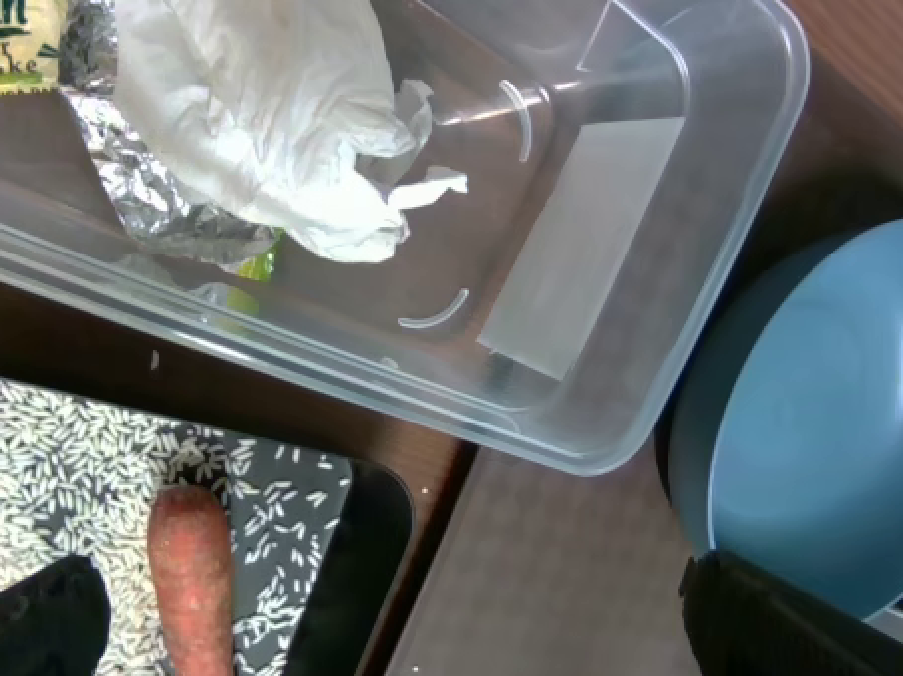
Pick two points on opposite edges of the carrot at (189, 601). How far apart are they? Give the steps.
Actual size ≈ 2.4 cm
Opposite edges: (158, 603), (229, 600)
Size in pixels = √((229 - 158)² + (603 - 600)²) = 71 px
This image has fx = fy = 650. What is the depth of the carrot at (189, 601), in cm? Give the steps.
Distance = focal length × actual size / size in pixels = 650 × 2.4 / 71 = 22.0 cm
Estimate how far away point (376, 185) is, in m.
0.18
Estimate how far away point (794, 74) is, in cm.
16.5
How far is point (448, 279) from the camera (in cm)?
25.4
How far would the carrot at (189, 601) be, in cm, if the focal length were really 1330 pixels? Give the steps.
Distance = focal length × actual size / size in pixels = 1330 × 2.4 / 71 = 45.0 cm
